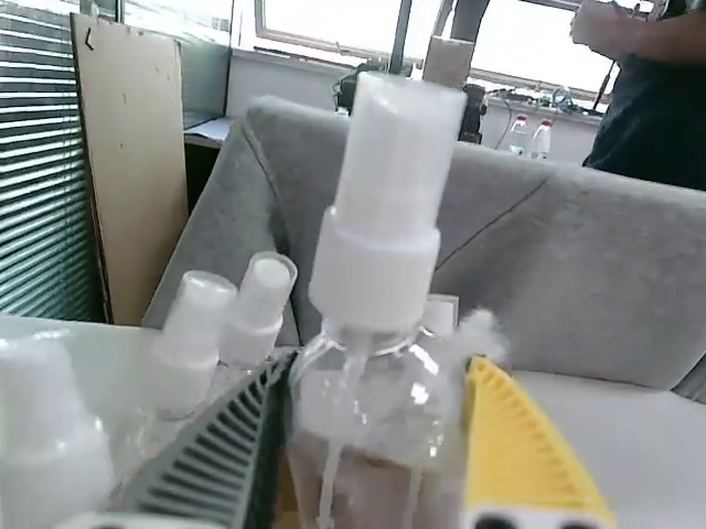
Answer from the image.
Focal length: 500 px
### Pixel column 22, row 498 and pixel column 489, row 197: which one is nearer to the camera?
pixel column 22, row 498

### Pixel column 608, row 247 and pixel column 211, row 33: which one is nearer to the camera?
pixel column 608, row 247

### What's the depth to pixel column 523, row 265 (centimeters)? Just the number.
37.6

### need distance pixel column 489, row 197 to pixel column 263, row 146
(in centimeters) Just the number.
17.1

